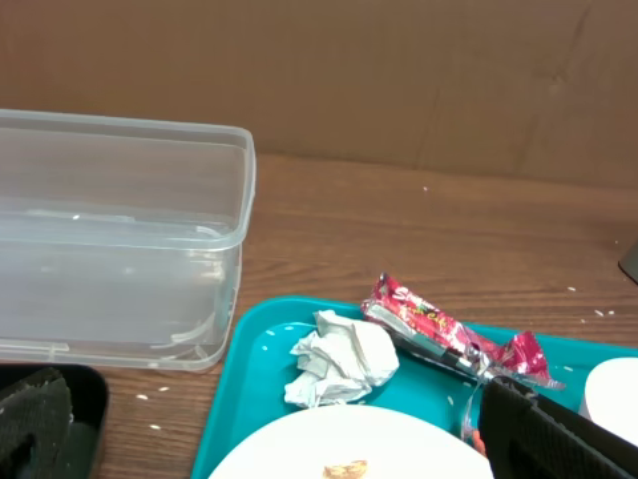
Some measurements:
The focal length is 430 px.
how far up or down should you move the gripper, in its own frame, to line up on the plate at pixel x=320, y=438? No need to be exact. In the gripper's frame, the vertical correction needed to align with the plate at pixel x=320, y=438 is 14 centimeters down.
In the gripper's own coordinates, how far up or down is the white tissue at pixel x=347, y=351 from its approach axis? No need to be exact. It's 11 centimeters down in the gripper's frame.
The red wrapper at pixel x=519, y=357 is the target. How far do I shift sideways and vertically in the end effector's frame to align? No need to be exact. Shift 15 centimeters to the right and 11 centimeters down.
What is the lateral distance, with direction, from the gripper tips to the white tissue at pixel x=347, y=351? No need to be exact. About 5 centimeters to the right.
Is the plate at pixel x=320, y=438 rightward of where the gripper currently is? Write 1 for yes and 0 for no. 1
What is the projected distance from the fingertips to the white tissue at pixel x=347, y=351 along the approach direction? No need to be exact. About 15 centimeters.
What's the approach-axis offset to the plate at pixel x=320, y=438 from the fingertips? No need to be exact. About 10 centimeters along the axis.
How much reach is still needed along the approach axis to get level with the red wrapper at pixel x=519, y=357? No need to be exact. 14 centimeters from the fingertips.
